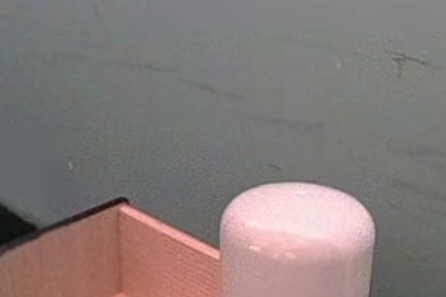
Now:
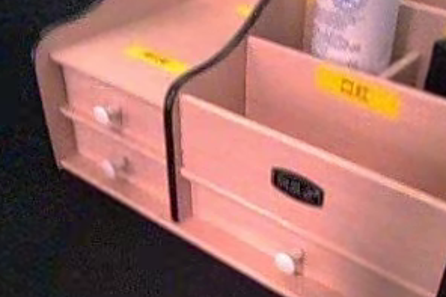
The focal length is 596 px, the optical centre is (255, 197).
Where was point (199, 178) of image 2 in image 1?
out of view
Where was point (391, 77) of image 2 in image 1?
out of view
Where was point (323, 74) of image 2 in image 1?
out of view
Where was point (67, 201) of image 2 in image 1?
out of view
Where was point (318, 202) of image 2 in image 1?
out of view
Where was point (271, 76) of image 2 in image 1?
out of view
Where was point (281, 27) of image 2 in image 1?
out of view
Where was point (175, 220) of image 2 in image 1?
out of view
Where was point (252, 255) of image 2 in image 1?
out of view
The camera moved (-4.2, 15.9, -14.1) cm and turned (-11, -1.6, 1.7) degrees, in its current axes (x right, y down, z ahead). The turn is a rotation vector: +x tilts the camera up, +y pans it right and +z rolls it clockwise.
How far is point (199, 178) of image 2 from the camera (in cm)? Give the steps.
In image 1: out of view, so can't triangulate
Estimated depth: about 33.3 cm
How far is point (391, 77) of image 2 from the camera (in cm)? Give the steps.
In image 1: out of view, so can't triangulate
Estimated depth: about 31.8 cm
